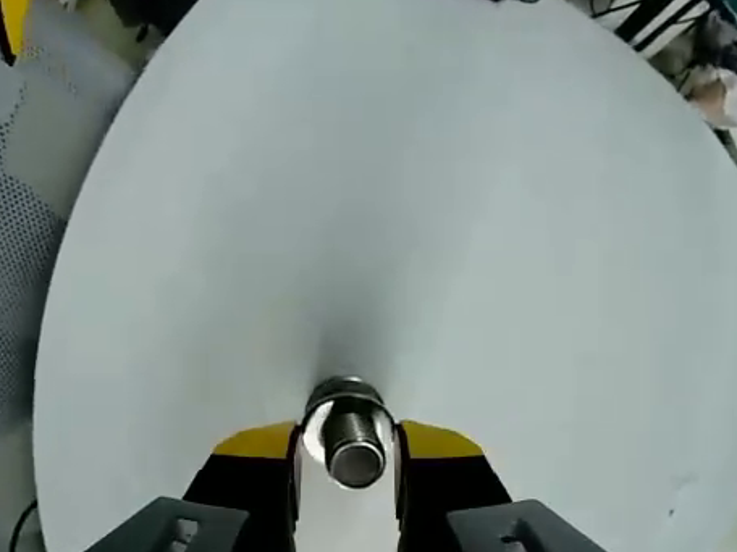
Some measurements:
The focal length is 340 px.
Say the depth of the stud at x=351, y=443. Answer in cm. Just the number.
9.3
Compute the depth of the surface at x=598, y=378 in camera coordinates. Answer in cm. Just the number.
18.2
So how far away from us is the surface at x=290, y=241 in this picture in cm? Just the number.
16.3
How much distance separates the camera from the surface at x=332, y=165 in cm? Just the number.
17.1
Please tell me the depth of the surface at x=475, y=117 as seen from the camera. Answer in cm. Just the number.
18.7
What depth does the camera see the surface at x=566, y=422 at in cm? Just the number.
17.5
